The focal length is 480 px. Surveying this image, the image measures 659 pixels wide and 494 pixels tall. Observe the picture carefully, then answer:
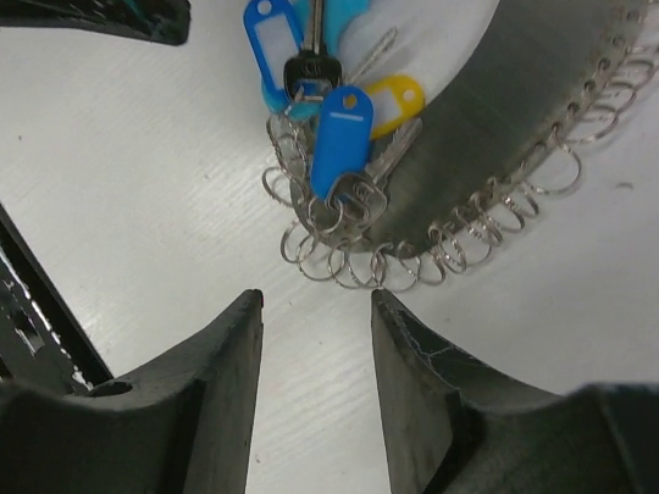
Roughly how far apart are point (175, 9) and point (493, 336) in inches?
6.68

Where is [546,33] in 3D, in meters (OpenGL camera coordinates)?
(0.087, 0.085, -0.190)

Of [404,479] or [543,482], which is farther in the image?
[404,479]

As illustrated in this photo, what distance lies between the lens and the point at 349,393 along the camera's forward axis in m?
0.221

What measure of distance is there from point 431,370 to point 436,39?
0.527 feet

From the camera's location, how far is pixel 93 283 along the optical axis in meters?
0.247

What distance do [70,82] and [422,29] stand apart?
0.177 metres

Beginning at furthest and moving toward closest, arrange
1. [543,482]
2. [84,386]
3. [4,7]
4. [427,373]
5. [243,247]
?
[84,386], [243,247], [4,7], [427,373], [543,482]

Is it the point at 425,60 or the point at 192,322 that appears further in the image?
the point at 192,322

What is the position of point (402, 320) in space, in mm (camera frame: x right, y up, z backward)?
(17, -18, -115)

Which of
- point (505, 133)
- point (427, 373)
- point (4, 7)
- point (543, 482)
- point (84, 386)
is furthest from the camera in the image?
point (84, 386)

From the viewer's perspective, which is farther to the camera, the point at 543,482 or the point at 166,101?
the point at 166,101

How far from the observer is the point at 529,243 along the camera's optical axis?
19.8 centimetres

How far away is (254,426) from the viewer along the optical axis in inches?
9.16

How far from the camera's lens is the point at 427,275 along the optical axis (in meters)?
0.208

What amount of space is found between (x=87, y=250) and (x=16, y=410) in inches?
9.34

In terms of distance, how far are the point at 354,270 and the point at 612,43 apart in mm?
137

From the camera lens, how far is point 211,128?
0.225m

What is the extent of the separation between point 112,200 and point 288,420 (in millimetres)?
140

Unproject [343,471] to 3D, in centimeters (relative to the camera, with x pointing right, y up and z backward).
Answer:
(0.7, -10.6, -22.4)

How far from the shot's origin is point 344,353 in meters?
0.219

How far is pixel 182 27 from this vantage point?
0.388ft

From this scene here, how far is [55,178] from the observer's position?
0.247m
